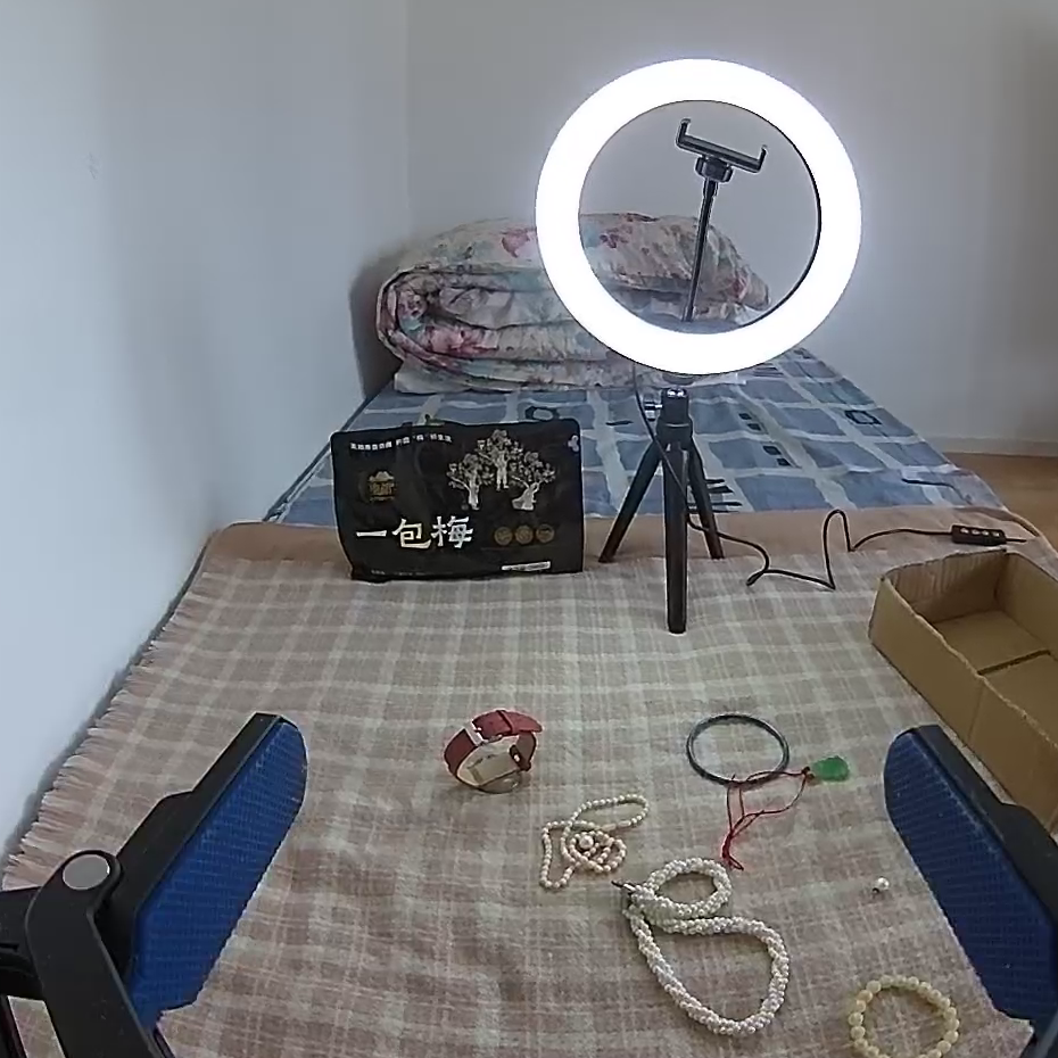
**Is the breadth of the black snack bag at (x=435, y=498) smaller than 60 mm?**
No

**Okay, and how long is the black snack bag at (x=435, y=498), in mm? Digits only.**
234

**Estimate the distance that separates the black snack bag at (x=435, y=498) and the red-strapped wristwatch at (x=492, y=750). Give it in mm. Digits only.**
285

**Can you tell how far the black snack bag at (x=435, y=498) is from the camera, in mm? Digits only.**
641

